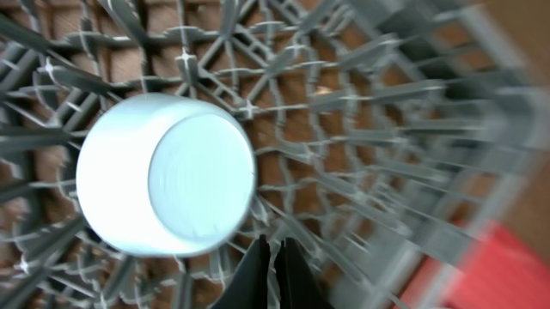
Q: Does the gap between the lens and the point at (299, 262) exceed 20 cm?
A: no
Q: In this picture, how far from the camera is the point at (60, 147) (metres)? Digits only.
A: 0.238
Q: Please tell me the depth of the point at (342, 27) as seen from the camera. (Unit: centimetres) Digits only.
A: 28.6
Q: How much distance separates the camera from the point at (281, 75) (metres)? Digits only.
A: 0.280
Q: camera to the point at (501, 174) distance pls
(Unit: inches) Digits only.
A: 9.5
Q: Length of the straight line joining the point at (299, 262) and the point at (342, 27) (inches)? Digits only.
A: 10.7
